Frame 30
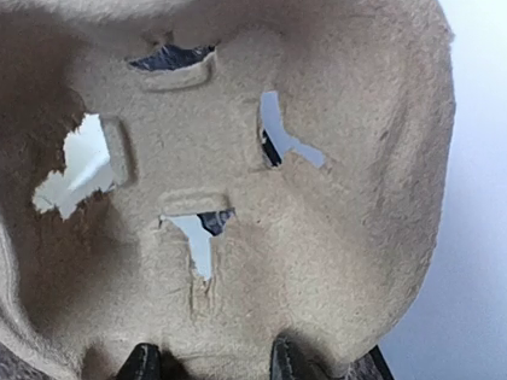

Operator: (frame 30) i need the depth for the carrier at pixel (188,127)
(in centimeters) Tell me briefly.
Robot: Its depth is about 11.0 centimeters.
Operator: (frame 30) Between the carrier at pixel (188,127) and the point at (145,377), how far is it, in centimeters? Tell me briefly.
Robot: Approximately 6.5 centimeters.
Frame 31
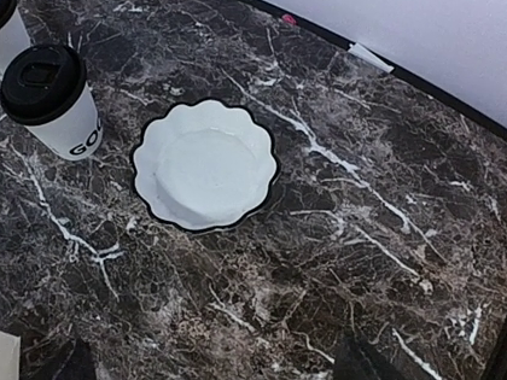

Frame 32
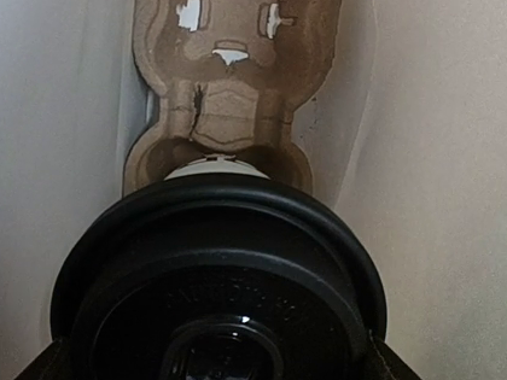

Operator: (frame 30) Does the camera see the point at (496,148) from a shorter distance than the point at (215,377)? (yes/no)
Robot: no
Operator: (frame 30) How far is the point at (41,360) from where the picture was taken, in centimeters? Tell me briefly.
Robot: Around 8.3 centimeters.
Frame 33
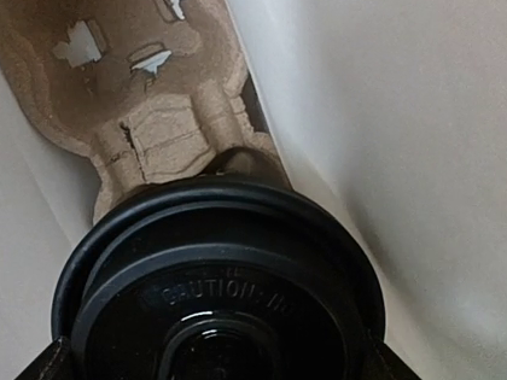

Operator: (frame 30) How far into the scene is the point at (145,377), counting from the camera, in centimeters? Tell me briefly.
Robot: The depth is 7.9 centimeters.
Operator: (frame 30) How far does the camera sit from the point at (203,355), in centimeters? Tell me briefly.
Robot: About 9.6 centimeters from the camera.
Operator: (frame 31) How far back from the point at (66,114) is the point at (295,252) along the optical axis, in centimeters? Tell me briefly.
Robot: The point at (295,252) is 5.9 centimeters farther back.
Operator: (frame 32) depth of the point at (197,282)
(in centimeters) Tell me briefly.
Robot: It's roughly 8.0 centimeters from the lens.
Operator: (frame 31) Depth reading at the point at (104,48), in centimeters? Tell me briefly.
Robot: Approximately 48.8 centimeters.
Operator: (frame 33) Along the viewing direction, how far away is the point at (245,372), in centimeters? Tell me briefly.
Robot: Roughly 8.6 centimeters from the viewpoint.
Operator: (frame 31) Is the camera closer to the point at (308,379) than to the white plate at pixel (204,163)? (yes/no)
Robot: yes
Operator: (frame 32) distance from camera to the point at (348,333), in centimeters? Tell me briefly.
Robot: It's about 8.4 centimeters away.
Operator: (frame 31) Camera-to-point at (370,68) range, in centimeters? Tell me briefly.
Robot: Close to 48.4 centimeters.
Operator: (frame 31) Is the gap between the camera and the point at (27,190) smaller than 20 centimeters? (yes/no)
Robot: no
